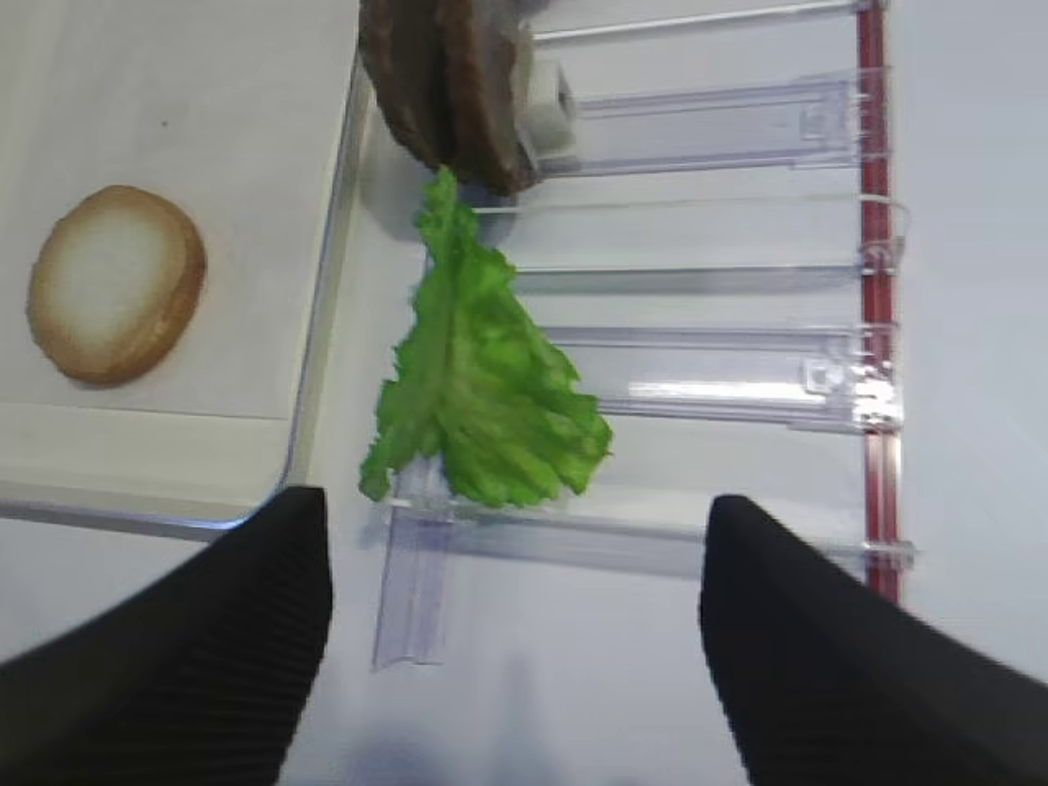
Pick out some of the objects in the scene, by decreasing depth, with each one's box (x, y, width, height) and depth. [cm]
1. white tray: [0, 0, 359, 527]; 41.2 cm
2. round bread bun: [28, 185, 178, 201]; 38.4 cm
3. green lettuce leaf: [359, 169, 253, 339]; 26.6 cm

